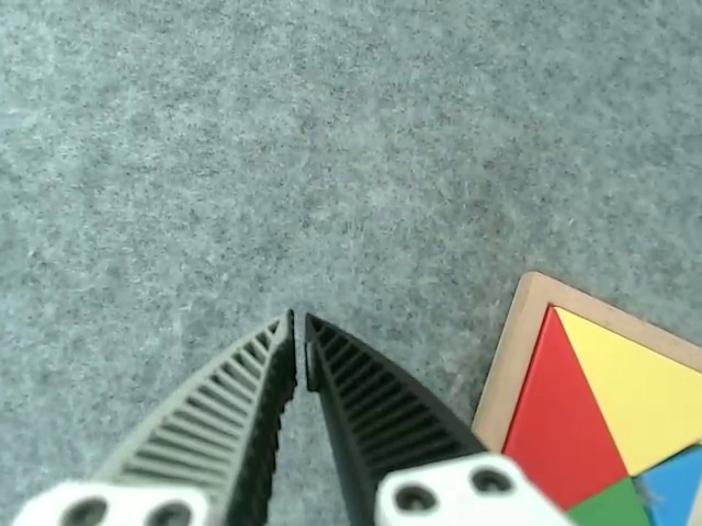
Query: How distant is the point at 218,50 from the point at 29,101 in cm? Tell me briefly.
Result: 8 centimetres
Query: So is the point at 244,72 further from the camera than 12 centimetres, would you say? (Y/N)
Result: Y
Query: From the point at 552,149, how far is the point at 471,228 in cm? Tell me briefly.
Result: approx 5 centimetres
